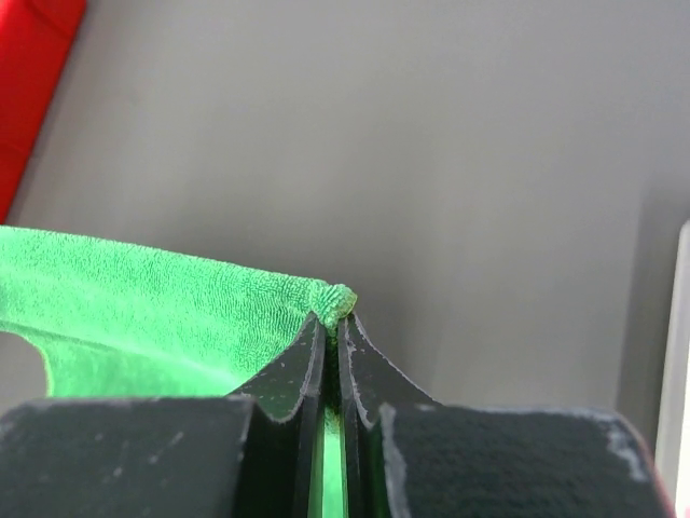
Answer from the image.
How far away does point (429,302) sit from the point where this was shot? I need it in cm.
28.4cm
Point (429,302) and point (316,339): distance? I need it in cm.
18.5cm
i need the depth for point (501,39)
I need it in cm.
32.4cm
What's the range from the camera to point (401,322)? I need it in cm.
28.6cm
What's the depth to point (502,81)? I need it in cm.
31.4cm
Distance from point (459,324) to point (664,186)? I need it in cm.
15.5cm
